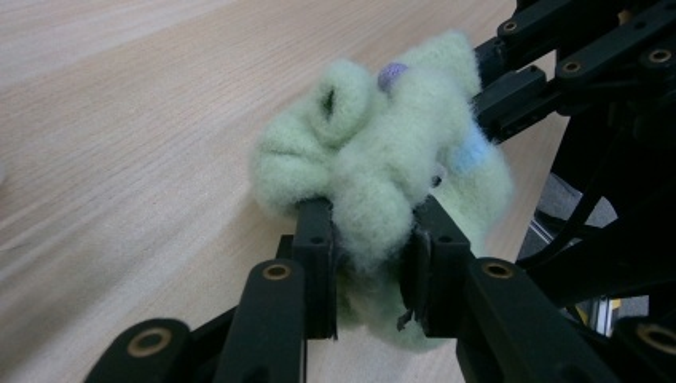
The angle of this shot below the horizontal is 54°.
